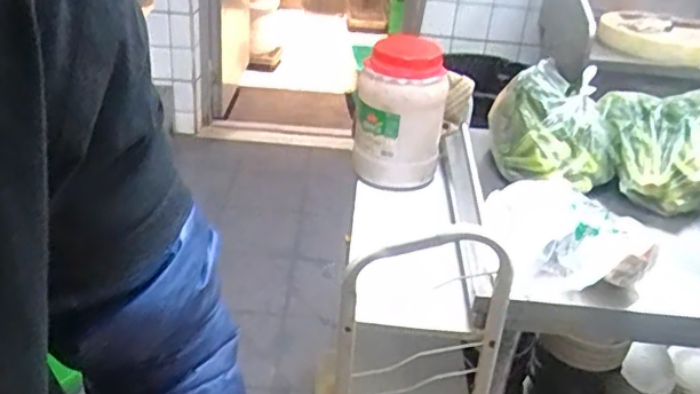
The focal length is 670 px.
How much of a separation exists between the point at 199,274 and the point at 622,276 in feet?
2.478

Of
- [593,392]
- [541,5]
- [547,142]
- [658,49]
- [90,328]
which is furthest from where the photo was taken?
[541,5]

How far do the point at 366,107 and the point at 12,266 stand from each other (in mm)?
1052

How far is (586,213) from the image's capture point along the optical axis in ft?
3.337

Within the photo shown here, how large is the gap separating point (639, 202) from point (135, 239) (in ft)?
3.519

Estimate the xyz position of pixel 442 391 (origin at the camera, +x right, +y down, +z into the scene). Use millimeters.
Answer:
(157, 330, 1131)

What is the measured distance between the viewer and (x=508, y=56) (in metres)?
2.519

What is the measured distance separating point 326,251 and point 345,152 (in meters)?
0.571

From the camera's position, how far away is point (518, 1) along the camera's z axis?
266.5 cm

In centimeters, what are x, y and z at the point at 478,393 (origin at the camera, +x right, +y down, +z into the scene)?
(20.4, 31.1, 105.4)

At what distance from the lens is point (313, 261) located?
2.263 metres

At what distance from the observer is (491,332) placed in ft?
3.187

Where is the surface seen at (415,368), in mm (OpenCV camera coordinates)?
(102, 264, 1028)

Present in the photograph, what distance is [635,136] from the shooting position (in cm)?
119.7

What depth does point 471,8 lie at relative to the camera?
2.760 m

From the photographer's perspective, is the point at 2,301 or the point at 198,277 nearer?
the point at 2,301

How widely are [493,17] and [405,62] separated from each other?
5.290ft

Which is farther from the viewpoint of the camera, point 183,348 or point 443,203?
point 443,203

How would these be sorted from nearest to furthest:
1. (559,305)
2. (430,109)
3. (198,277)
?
(198,277) → (559,305) → (430,109)

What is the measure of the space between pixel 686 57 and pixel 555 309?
1275 millimetres

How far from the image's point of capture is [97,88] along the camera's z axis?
27.6 centimetres

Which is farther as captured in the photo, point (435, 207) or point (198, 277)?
point (435, 207)

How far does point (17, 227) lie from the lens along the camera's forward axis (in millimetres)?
244
